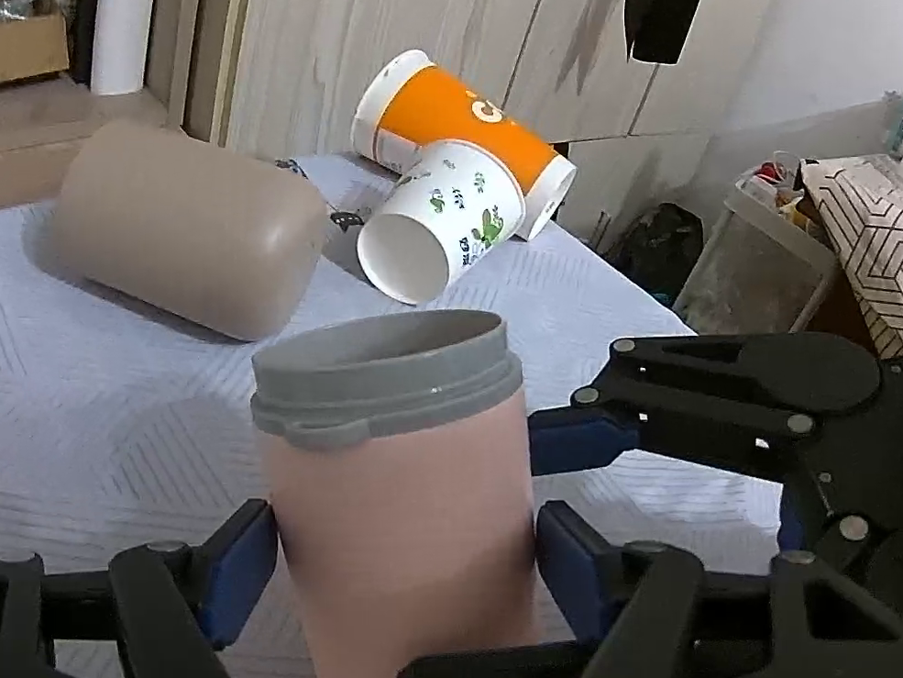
Question: How wide is the pink cup at <394, 443> from the gripper's point of view? A rough figure will do. Spell it out.
Answer: Five centimetres

Question: how long is the pink cup at <394, 443>
A rough figure will do. Spell it out.
Answer: Eight centimetres

Question: Which is nearer in depth, the orange paper cup at <415, 104> or the pink cup at <394, 443>?
Answer: The pink cup

Question: What's the straight distance from the pink cup at <394, 443> over to the orange paper cup at <415, 104>? A rough figure will do. Spell it out.
Answer: Thirty-four centimetres

